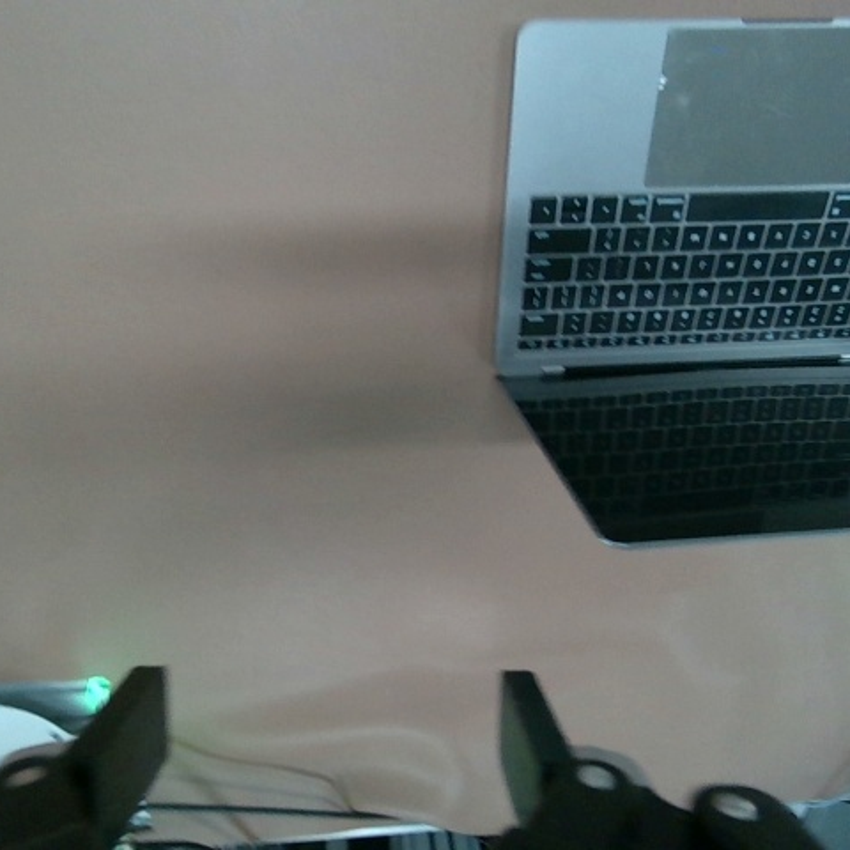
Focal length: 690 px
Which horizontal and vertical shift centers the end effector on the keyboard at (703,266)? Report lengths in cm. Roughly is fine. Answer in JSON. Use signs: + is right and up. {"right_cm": 22, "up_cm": 15}
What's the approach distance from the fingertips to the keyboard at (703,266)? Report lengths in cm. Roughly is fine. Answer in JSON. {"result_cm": 29}
